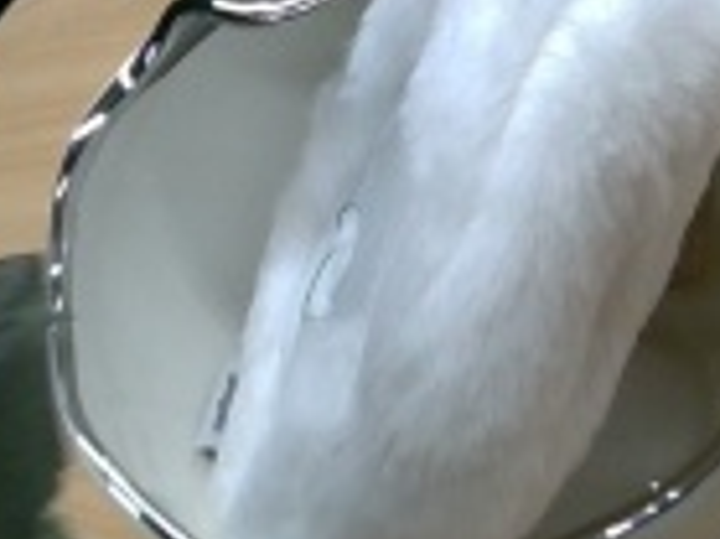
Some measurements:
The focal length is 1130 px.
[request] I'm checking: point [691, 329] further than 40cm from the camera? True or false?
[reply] False.
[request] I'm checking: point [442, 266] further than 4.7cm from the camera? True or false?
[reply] True.
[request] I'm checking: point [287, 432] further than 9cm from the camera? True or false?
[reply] True.
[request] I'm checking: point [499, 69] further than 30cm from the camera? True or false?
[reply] False.
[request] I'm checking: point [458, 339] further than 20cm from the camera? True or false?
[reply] False.
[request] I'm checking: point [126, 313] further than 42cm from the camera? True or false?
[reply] False.
